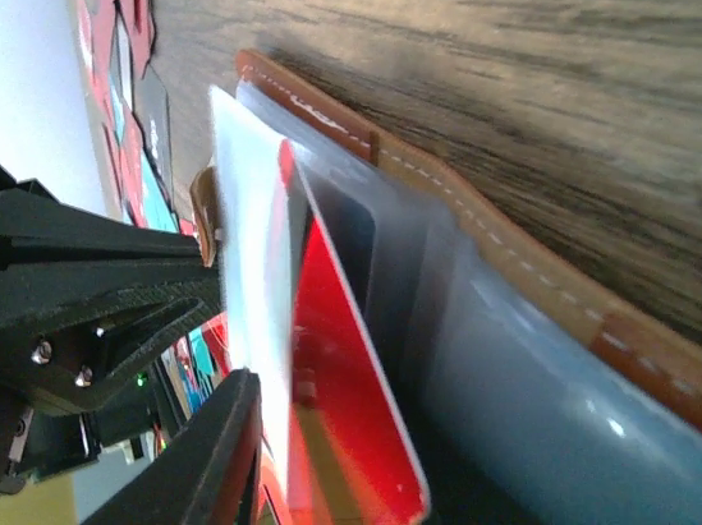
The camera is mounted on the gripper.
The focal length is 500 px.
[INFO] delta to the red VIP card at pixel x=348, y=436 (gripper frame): 0.7 centimeters to the right, 0.3 centimeters down, 0.6 centimeters back
